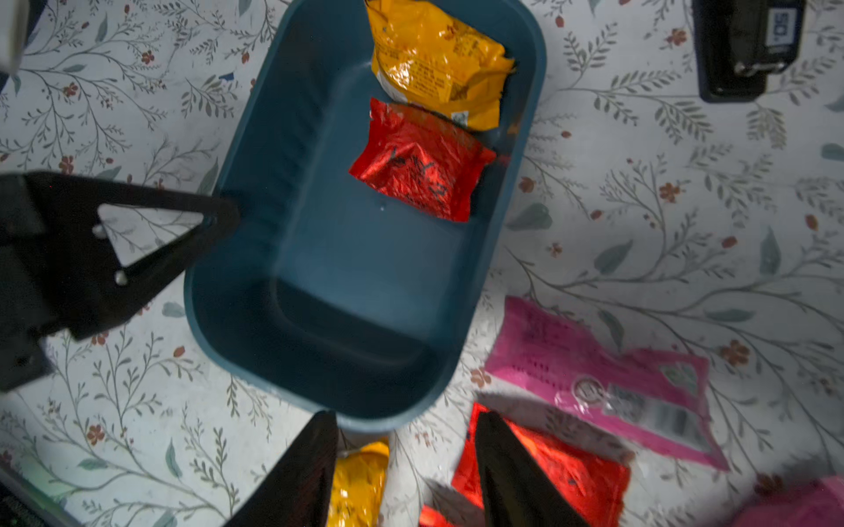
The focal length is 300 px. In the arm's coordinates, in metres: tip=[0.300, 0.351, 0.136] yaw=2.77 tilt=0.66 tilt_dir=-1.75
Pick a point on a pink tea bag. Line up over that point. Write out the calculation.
Pink tea bag: pixel (637, 392)
Where the gripper would land: (427, 386)
Offset right in the image ~ 0.107 m
Offset up in the image ~ -0.002 m
Image right, in the arm's axes = (cos(yaw), sin(yaw)) = (cos(2.77), sin(2.77)) = (-0.932, 0.363)
Image up, in the arm's axes = (-sin(yaw), cos(yaw)) = (-0.363, -0.932)
Move = offset right * image right + offset up * image up = 0.107 * (-0.932, 0.363) + (-0.002) * (-0.363, -0.932) = (-0.099, 0.041) m
Goal = tip + move = (0.300, 0.351) + (-0.099, 0.041) = (0.201, 0.392) m
Distance to move = sqrt((-0.099)**2 + 0.041**2) = 0.107 m
Lined up to begin with (within 0.02 m)? 0.107 >= 0.02, so no
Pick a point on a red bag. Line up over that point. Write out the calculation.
Red bag: pixel (423, 160)
Where the gripper would land: (427, 386)
Offset right in the image ~ -0.003 m
Offset up in the image ~ 0.123 m
Image right, in the arm's axes = (cos(yaw), sin(yaw)) = (cos(2.77), sin(2.77)) = (-0.932, 0.363)
Image up, in the arm's axes = (-sin(yaw), cos(yaw)) = (-0.363, -0.932)
Move = offset right * image right + offset up * image up = -0.003 * (-0.932, 0.363) + 0.123 * (-0.363, -0.932) = (-0.042, -0.116) m
Goal = tip + move = (0.300, 0.351) + (-0.042, -0.116) = (0.258, 0.235) m
Distance to move = sqrt((-0.042)**2 + (-0.116)**2) = 0.123 m
Lined up to begin with (within 0.02 m)? 0.123 >= 0.02, so no
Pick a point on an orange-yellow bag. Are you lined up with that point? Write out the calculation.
Orange-yellow bag: pixel (441, 66)
Where the gripper would land: (427, 386)
Offset right in the image ~ 0.008 m
Offset up in the image ~ 0.179 m
Image right, in the arm's axes = (cos(yaw), sin(yaw)) = (cos(2.77), sin(2.77)) = (-0.932, 0.363)
Image up, in the arm's axes = (-sin(yaw), cos(yaw)) = (-0.363, -0.932)
Move = offset right * image right + offset up * image up = 0.008 * (-0.932, 0.363) + 0.179 * (-0.363, -0.932) = (-0.072, -0.164) m
Goal = tip + move = (0.300, 0.351) + (-0.072, -0.164) = (0.228, 0.187) m
Distance to move = sqrt((-0.072)**2 + (-0.164)**2) = 0.179 m
Lined up (within 0.02 m)? 0.179 >= 0.02, so no
